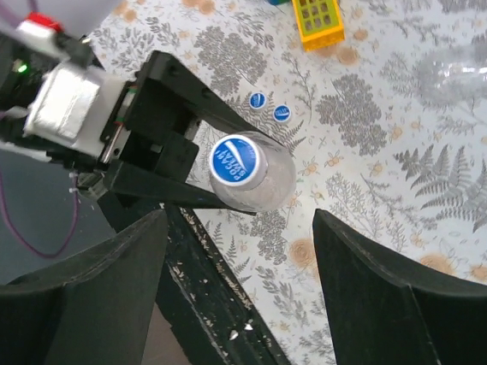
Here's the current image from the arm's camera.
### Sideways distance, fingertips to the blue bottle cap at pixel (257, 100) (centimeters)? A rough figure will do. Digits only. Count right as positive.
2

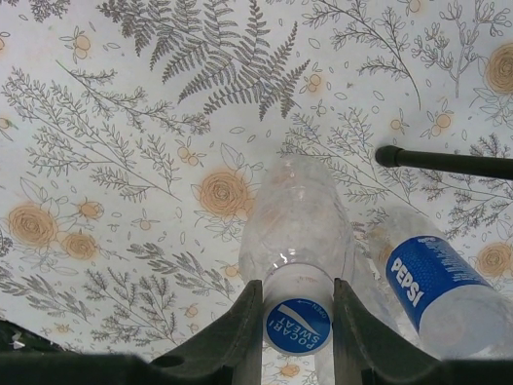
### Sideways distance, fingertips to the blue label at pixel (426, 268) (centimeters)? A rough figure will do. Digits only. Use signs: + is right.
8

